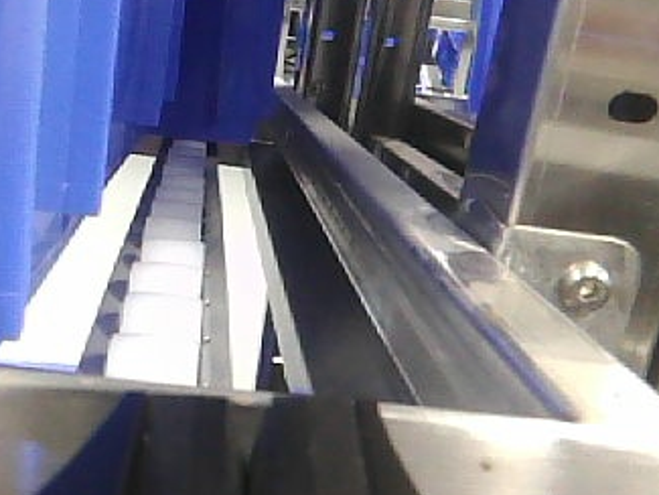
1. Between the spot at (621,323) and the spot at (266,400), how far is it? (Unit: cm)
20.5
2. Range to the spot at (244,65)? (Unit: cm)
64.9
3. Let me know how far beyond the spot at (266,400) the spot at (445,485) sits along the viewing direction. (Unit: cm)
5.1
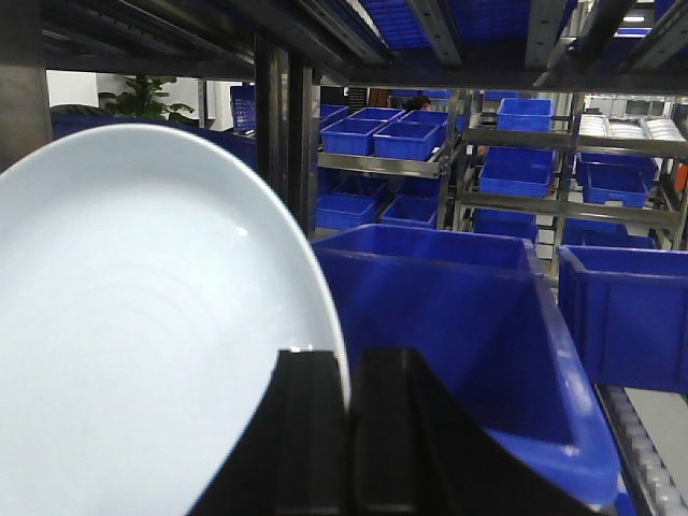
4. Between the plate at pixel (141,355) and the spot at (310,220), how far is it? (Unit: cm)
77.8
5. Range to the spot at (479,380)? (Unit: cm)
66.2
